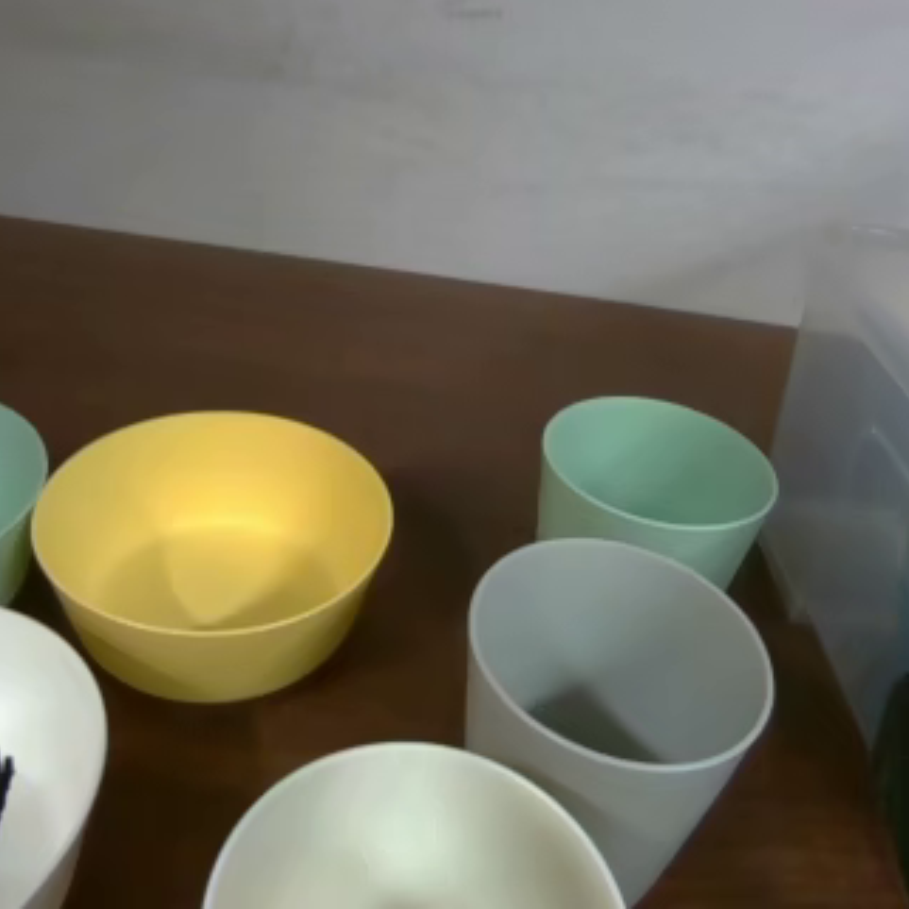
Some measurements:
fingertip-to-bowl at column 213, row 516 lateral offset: 94 millimetres left
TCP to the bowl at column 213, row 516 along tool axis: 240 millimetres
